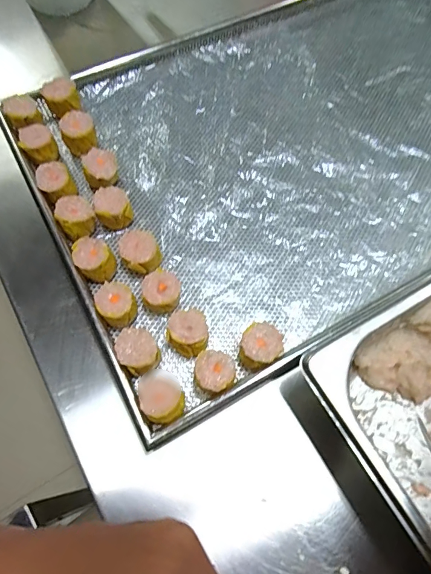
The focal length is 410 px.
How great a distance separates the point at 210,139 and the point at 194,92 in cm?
7.3

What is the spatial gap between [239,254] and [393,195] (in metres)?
0.186

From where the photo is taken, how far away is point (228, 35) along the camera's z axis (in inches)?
20.88

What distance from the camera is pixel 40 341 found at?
380mm

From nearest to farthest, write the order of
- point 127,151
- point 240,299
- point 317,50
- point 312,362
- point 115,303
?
1. point 312,362
2. point 115,303
3. point 240,299
4. point 127,151
5. point 317,50

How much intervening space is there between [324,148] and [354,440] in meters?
0.329

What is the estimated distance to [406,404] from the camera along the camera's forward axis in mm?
364

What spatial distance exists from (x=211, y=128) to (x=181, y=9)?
290 millimetres

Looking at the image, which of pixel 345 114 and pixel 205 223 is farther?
pixel 345 114

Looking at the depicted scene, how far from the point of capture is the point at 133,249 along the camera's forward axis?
15.34 inches

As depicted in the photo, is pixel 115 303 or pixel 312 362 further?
pixel 115 303

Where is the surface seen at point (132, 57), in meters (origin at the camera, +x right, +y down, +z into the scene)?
(-0.104, -0.287, 0.506)

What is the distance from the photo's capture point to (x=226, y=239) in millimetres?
429

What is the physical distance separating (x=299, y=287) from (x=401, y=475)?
0.607 ft

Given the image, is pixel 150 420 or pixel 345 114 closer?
pixel 150 420

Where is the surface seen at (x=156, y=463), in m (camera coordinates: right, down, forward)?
(-0.052, 0.156, 0.360)

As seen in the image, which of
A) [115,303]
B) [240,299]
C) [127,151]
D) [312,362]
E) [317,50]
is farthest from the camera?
[317,50]

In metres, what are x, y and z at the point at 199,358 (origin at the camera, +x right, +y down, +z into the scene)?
(-0.013, 0.061, 0.344)

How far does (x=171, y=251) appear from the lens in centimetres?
42.2

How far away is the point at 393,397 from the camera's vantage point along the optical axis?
1.201 feet

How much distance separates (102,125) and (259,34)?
24.5 centimetres

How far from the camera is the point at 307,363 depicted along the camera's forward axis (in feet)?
1.024

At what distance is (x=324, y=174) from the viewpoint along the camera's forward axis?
0.461 metres
